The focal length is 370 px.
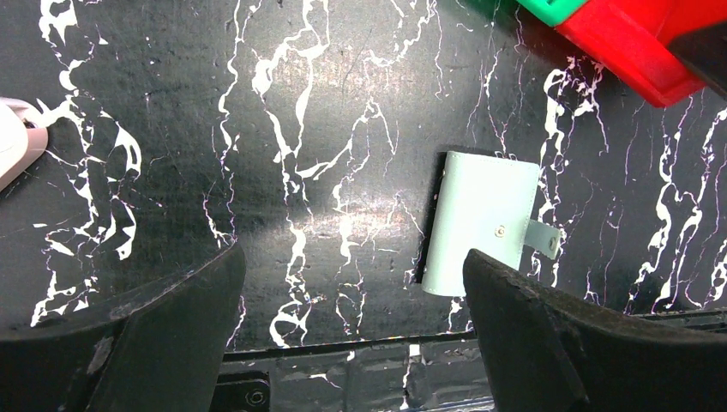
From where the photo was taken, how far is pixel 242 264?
5.89 inches

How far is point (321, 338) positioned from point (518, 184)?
0.601ft

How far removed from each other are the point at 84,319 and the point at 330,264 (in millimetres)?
193

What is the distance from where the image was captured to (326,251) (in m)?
0.260

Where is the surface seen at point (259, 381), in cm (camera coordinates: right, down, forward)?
(-7.1, 12.4, 26.7)

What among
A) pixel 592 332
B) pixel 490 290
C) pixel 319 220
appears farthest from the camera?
pixel 319 220

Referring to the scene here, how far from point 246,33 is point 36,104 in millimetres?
118

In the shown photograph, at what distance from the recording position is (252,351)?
26.2cm

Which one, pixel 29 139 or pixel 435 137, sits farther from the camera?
pixel 435 137

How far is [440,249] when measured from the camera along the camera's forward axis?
268mm

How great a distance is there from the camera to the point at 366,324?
281 mm

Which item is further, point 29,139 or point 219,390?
point 219,390

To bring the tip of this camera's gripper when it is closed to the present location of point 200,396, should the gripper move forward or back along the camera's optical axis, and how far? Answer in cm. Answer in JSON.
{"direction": "back", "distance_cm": 4.1}

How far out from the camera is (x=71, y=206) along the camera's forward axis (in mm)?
211

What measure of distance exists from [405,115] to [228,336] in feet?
0.597

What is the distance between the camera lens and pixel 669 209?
0.347m

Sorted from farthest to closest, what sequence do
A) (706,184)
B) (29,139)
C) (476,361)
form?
(706,184), (476,361), (29,139)

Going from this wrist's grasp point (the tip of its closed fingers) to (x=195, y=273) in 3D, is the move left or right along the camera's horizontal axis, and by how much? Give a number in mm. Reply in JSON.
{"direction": "left", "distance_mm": 45}

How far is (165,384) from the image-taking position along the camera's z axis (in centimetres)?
8.9

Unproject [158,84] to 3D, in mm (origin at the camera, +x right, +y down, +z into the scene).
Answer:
(-113, -71, 210)

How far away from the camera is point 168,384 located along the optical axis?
0.297 feet

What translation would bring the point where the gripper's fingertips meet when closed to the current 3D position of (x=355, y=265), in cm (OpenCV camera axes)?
(0.1, 2.3, 11.9)

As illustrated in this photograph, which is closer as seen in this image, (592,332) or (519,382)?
(592,332)

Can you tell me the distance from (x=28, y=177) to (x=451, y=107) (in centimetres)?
26.1

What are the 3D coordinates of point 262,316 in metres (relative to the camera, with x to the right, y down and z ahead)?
(-0.065, 0.074, 0.257)

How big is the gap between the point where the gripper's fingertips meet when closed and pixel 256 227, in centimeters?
11.3

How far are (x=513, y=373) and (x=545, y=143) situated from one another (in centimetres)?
23.8
